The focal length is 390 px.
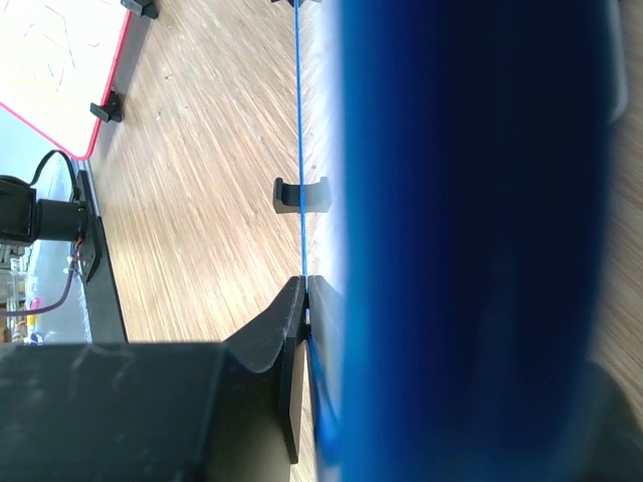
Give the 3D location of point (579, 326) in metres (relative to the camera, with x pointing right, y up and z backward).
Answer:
(0.090, -0.030, -0.137)

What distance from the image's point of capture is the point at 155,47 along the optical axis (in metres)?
0.469

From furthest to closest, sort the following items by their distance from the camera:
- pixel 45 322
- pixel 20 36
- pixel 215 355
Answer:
pixel 45 322 > pixel 20 36 > pixel 215 355

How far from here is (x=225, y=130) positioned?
333mm

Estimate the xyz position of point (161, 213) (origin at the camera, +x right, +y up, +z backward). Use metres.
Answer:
(-0.174, 0.029, -0.423)

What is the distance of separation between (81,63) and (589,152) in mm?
595

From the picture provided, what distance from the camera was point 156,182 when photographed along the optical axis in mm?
438

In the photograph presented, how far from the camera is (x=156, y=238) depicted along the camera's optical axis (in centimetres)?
42.8

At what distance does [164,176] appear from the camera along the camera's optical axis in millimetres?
422

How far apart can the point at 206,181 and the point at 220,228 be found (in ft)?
0.172

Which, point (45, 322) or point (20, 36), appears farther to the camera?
point (45, 322)

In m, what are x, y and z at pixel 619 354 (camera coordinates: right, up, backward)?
(0.100, -0.039, -0.132)

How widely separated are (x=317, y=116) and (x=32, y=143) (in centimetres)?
83.0

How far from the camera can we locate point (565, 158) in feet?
0.471

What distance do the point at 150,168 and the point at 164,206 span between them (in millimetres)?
69

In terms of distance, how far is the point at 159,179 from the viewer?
17.06 inches

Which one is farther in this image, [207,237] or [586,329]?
[207,237]

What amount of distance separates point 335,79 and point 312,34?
5.8 centimetres

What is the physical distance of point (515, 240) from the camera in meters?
0.134

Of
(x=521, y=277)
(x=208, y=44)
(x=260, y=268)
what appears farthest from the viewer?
(x=208, y=44)

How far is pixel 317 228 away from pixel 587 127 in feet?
0.427

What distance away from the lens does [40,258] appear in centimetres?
83.4

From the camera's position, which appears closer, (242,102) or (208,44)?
(242,102)
